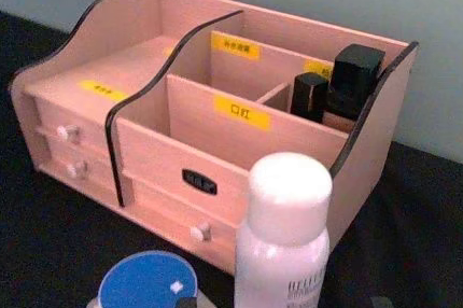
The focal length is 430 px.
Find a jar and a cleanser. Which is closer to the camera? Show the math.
Jar: at (149, 307), depth: about 22.5 cm
Cleanser: at (282, 275), depth: about 18.2 cm
Depths: 18.2 < 22.5
Closer to the camera: cleanser
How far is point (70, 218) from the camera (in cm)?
35.5
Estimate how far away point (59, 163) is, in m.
0.40
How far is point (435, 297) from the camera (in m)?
0.31
